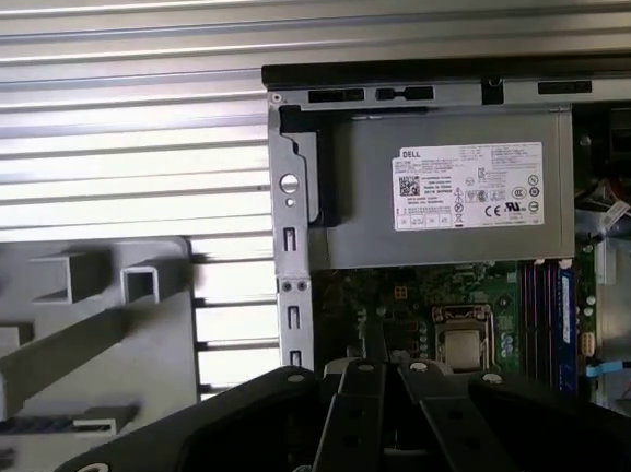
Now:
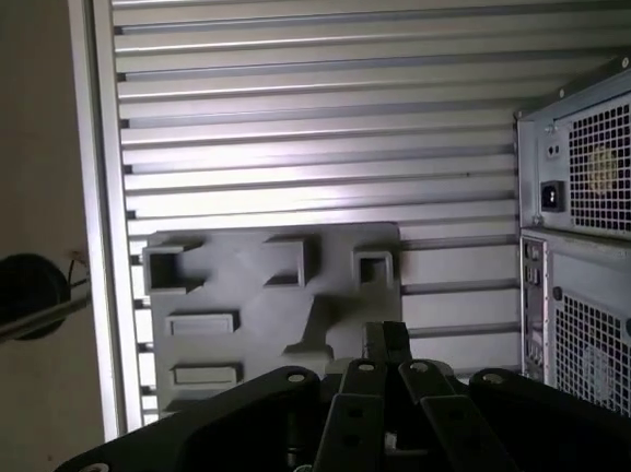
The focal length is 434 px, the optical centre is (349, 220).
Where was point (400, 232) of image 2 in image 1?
[192, 245]
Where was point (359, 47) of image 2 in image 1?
[145, 63]
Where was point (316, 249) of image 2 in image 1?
[107, 263]
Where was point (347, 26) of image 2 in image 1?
[133, 43]
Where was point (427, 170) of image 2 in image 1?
[214, 185]
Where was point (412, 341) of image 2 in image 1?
[206, 354]
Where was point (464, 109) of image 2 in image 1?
[250, 124]
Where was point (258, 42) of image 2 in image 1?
[47, 58]
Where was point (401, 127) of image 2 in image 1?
[188, 142]
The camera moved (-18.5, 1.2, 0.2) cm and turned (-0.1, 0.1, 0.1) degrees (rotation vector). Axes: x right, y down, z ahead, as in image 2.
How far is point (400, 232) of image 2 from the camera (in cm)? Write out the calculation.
In image 1: (192, 245)
Lens distortion: small
Corrected for the turn = (192, 245) rotated by (0.1, -0.1, -0.1) degrees = (191, 245)
Parallax in x = 191 - 400 = -209 px
Pixels from centre = 191 - 349 = -158 px
Depth = (focal length × move right - pixels from centre × move ahead) / parallax = (434 × (-18.5) - (-158) × 0.2) / (-209) = (-8029 - (-31.6)) / (-209) = -7997.4 / (-209) = 38.3 cm
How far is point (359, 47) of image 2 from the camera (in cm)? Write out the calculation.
In image 1: (145, 63)
Lens distortion: small
Corrected for the turn = (145, 63) rotated by (0.1, -0.1, -0.1) degrees = (144, 62)
Parallax in x = 144 - 359 = -215 px
Pixels from centre = 144 - 349 = -205 px
Depth = (focal length × move right - pixels from centre × move ahead) / parallax = (434 × (-18.5) - (-205) × 0.2) / (-215) = (-8029 - (-41)) / (-215) = -7988 / (-215) = 37.2 cm
